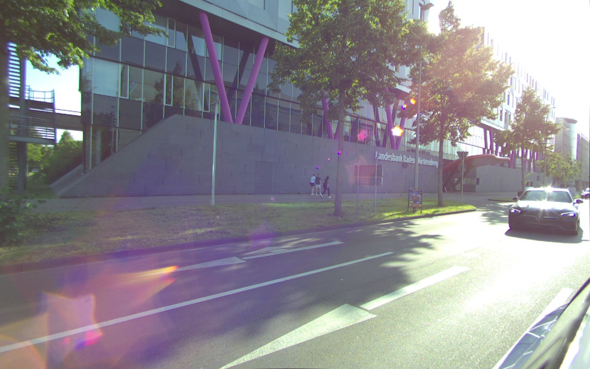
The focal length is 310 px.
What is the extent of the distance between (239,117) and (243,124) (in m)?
0.55

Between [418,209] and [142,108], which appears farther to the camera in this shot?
[142,108]

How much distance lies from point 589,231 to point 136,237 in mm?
13836

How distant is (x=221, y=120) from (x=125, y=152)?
6.37 m

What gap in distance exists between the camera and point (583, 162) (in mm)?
55747

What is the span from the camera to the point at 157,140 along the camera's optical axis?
60.2ft

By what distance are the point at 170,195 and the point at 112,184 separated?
3097mm

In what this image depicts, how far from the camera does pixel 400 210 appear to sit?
1549cm

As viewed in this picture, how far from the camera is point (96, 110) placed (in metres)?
18.4

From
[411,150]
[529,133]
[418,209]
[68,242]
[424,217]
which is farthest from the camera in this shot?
[411,150]

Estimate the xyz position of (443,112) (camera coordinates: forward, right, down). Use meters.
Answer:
(17.64, 8.82, -3.83)

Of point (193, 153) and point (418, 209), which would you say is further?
point (193, 153)

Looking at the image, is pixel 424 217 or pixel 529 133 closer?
pixel 424 217

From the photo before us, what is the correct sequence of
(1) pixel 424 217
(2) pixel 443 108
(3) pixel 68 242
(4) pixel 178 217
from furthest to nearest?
(2) pixel 443 108
(1) pixel 424 217
(4) pixel 178 217
(3) pixel 68 242

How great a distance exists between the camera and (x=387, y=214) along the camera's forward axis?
13.3m

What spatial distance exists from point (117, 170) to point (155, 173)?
1976 mm

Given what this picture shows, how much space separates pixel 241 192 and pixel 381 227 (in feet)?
43.6

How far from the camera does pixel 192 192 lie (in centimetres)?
1979

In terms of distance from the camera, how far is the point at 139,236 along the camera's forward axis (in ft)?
23.4

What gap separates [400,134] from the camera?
36.2m

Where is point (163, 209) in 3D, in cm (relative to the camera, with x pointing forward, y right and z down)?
(1214, -509, 110)

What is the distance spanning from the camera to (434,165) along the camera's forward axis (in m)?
41.4

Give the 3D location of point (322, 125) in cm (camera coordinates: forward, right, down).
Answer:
(2962, 305, -515)
